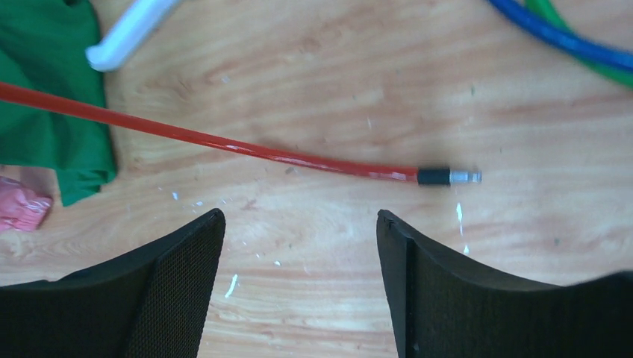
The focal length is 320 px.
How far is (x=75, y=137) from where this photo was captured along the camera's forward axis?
42.4cm

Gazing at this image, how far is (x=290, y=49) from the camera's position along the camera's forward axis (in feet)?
1.112

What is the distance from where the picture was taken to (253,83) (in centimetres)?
35.9

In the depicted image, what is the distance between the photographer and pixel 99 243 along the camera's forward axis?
0.474 meters

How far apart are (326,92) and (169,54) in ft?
0.747

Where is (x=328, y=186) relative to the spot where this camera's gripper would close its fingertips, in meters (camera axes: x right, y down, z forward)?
(0.021, -0.010, 0.174)

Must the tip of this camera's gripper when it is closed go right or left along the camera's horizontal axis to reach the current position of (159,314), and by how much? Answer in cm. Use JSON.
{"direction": "left", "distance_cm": 3.5}

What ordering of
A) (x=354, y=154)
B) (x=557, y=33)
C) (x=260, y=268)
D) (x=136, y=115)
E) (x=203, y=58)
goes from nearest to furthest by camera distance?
(x=557, y=33) → (x=354, y=154) → (x=260, y=268) → (x=203, y=58) → (x=136, y=115)

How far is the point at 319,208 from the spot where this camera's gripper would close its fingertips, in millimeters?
180

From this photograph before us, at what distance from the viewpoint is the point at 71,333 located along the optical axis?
0.185ft

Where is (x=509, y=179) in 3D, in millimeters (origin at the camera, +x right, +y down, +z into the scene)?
(159, 2, 259)

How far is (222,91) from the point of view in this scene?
0.376 meters

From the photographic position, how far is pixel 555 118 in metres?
0.246

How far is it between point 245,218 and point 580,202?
0.308 metres

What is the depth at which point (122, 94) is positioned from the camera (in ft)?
1.468

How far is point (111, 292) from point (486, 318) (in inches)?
2.86

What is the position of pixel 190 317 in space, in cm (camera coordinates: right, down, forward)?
(-4.1, 4.7, 10.8)

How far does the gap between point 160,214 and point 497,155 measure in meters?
0.394

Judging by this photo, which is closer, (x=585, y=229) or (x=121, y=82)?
(x=585, y=229)

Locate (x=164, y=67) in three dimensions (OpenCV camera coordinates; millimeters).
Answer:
(-193, -142, 414)

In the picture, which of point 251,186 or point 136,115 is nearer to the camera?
point 251,186

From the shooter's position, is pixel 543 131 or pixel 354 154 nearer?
pixel 543 131

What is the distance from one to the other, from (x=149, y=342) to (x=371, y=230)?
9.66 inches

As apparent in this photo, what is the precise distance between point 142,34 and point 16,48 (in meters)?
0.149

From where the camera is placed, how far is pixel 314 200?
330 mm

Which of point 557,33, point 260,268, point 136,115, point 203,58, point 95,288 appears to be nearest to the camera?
point 95,288

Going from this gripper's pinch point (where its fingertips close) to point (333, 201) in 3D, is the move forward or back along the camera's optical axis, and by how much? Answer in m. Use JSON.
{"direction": "forward", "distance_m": 0.172}
